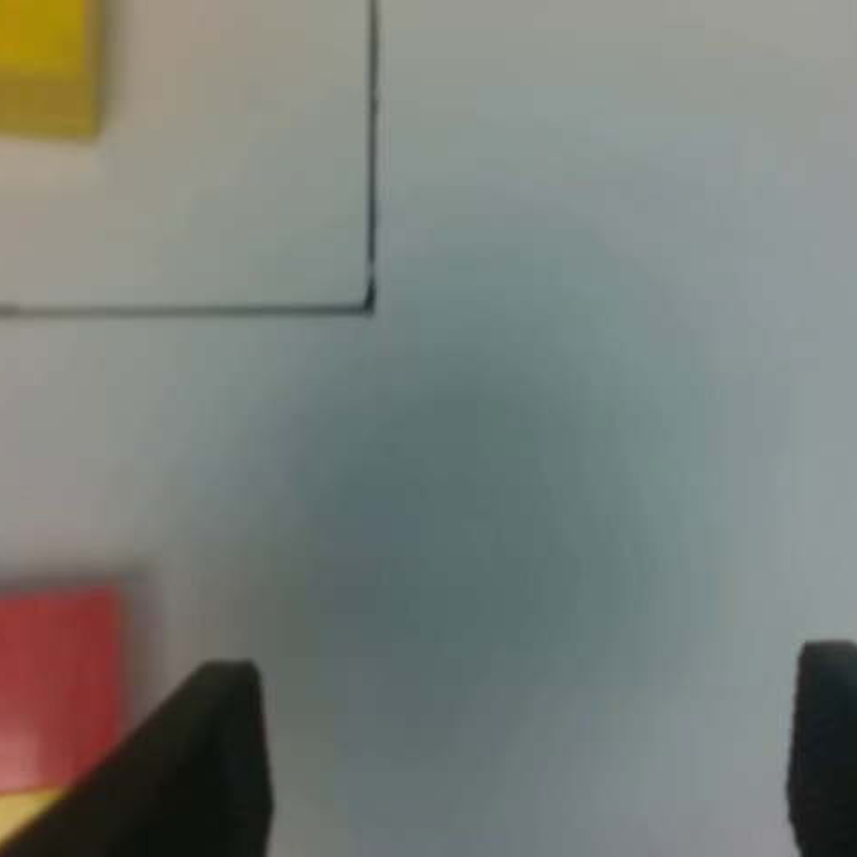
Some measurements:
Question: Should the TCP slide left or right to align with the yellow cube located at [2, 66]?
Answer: left

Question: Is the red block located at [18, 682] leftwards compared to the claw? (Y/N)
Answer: Y

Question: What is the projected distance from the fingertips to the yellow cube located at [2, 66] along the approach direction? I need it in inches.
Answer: 5.6 inches

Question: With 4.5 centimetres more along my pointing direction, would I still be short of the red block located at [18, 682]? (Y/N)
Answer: Y

